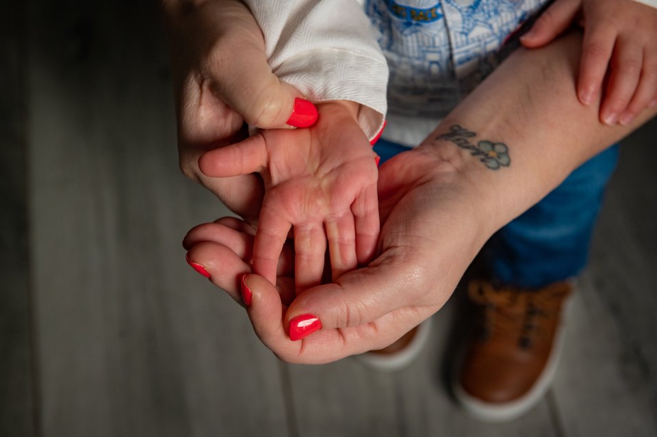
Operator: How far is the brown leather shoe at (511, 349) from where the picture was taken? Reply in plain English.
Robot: The scene depth at the brown leather shoe at (511, 349) is 0.854 m.
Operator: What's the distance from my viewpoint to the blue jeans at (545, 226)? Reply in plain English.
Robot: The blue jeans at (545, 226) appear at a camera distance of 0.750 m.
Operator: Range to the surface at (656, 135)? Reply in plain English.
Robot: From the viewpoint of this photo, the surface at (656, 135) is 0.985 m away.
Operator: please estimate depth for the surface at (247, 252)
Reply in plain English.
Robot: The surface at (247, 252) is at a depth of 0.574 m.
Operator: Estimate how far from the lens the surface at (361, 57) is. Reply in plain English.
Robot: Relative to the camera, the surface at (361, 57) sits at a depth of 0.581 m.
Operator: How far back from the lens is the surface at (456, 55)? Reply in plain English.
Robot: From the viewpoint of this photo, the surface at (456, 55) is 0.645 m away.
